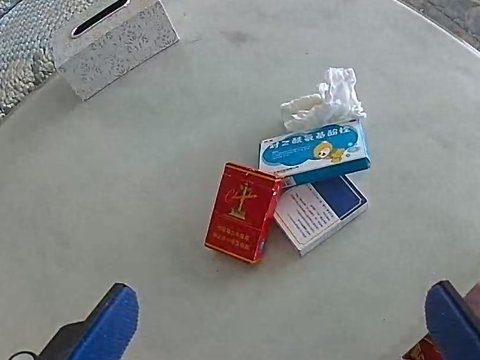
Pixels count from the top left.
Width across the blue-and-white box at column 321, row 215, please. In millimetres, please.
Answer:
57 millimetres.
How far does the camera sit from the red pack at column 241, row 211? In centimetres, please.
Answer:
34.2 centimetres.
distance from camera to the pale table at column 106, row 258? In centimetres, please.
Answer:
38.5 centimetres.
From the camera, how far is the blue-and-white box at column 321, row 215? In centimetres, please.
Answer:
34.7 centimetres.
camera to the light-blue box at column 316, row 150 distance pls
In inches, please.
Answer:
14.1 inches.
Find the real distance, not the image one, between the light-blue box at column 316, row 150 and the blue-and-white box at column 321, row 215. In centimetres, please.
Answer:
6.3 centimetres.
